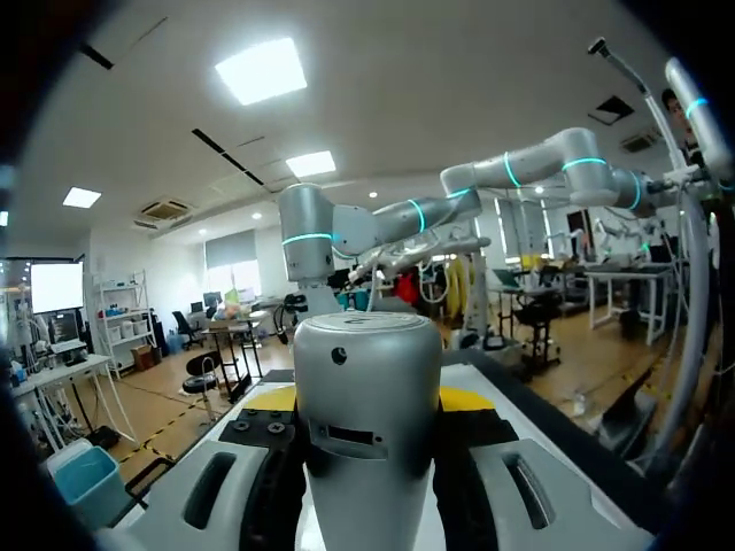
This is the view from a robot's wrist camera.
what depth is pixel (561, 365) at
64.7 in
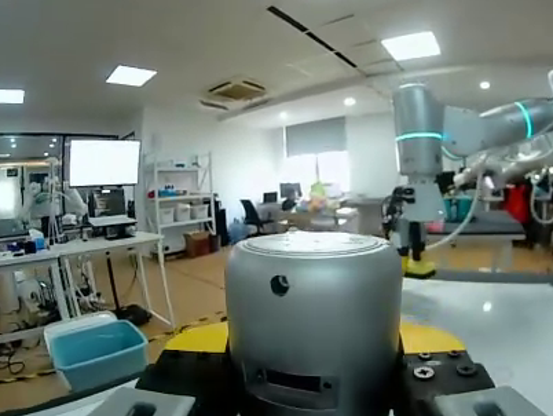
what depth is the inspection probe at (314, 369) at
2.6 in
